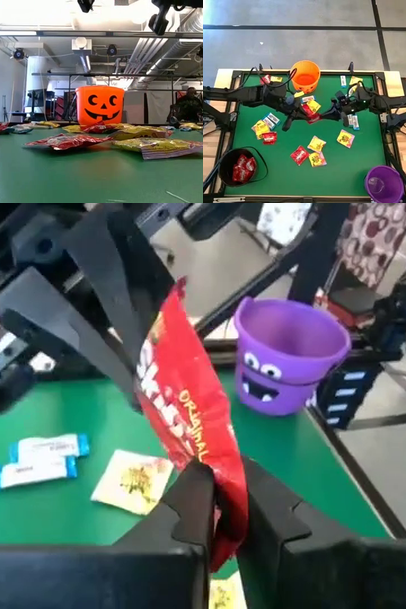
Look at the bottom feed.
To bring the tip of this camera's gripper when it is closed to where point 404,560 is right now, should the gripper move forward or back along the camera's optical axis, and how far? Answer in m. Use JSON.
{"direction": "back", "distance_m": 0.074}

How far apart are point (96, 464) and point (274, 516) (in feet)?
1.397

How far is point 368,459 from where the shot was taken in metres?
1.722

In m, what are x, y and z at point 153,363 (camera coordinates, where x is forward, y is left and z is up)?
(0.107, 0.015, 0.012)

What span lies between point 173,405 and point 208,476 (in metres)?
0.025

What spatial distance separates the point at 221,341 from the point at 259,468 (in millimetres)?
611

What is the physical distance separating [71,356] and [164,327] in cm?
10.5

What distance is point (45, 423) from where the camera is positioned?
50.1 centimetres

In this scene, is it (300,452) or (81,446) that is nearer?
(81,446)

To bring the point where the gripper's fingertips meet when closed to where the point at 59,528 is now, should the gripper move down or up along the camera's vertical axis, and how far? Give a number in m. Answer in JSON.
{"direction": "down", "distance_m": 0.114}

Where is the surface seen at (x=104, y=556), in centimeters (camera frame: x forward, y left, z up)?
(3.4, 0.9, -1.4)

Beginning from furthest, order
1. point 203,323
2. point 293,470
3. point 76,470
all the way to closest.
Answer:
point 203,323
point 293,470
point 76,470

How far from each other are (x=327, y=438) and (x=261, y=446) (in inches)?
4.44

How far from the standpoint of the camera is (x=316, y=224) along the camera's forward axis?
1.711 ft

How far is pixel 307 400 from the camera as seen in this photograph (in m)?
0.566

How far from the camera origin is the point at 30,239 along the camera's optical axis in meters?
0.160

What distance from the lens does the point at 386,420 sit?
6.399ft

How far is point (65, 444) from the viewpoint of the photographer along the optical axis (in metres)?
0.469

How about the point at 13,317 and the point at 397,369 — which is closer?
the point at 13,317

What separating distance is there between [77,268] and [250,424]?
1.372 ft

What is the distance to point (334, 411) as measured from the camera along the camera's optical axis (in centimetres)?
80.2

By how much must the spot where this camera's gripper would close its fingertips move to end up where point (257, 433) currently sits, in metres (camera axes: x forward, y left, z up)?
(0.439, -0.075, -0.021)

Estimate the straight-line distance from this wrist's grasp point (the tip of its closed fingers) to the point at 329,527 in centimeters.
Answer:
4.8

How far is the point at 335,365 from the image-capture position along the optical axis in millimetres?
496

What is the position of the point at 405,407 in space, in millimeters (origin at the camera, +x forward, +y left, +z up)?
(2075, -1128, -10)

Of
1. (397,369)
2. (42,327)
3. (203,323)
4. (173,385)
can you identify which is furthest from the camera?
(397,369)

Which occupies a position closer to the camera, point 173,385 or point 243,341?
point 173,385
